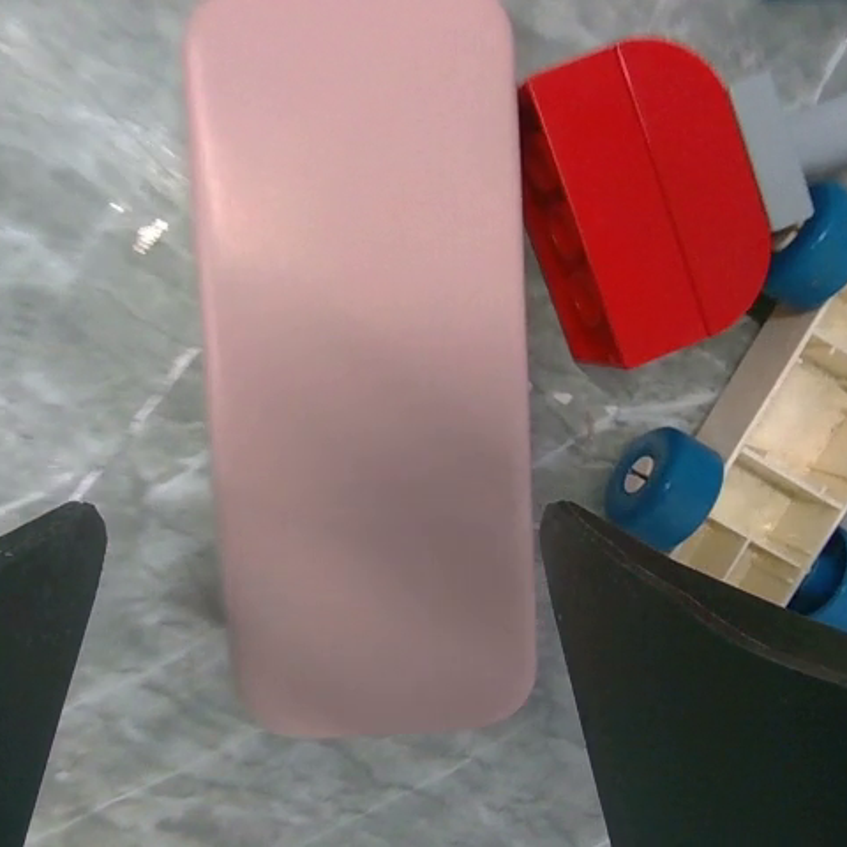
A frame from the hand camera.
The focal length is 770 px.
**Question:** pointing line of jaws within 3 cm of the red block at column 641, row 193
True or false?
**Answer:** False.

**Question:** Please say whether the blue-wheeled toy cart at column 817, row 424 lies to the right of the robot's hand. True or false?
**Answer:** True.

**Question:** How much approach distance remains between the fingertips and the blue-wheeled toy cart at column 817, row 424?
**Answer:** About 3.9 cm.

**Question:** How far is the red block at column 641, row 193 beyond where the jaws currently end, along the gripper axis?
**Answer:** Around 5.5 cm forward.

